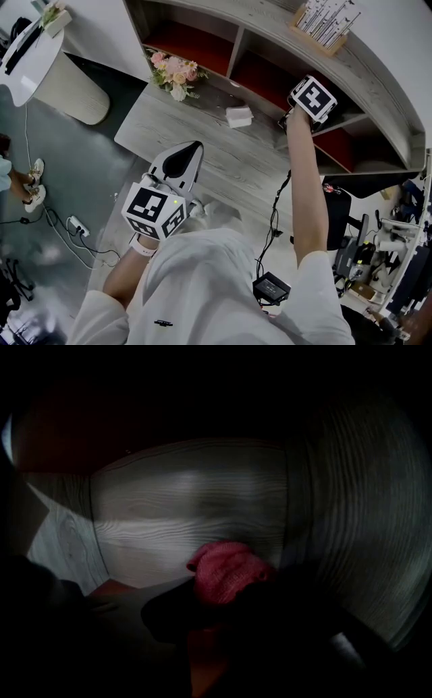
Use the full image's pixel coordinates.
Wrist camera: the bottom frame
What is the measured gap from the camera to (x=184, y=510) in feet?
0.33

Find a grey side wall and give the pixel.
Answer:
[350,529]

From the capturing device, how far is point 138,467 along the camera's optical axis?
3.61 inches

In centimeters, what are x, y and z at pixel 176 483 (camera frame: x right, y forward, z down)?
(-4.0, 9.6, -4.3)

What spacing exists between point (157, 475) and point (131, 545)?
9.9cm

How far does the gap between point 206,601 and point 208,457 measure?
0.14 metres

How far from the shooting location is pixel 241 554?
0.10 meters

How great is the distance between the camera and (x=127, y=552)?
0.388ft

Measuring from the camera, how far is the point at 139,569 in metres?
0.12

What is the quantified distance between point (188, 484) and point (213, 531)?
0.176ft

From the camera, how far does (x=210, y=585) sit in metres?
0.08

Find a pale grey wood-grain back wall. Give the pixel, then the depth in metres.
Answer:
(189, 515), 0.103 metres

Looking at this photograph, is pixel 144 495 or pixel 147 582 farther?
pixel 147 582

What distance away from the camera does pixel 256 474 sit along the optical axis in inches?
3.53

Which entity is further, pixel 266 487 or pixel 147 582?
pixel 147 582

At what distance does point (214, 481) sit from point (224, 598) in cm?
10.6

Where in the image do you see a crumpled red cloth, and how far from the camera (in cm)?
(228, 570), 8.7 cm

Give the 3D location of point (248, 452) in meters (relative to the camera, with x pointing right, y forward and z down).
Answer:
(0.032, 0.087, -0.072)

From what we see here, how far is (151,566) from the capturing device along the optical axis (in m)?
0.12

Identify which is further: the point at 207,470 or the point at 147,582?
the point at 147,582
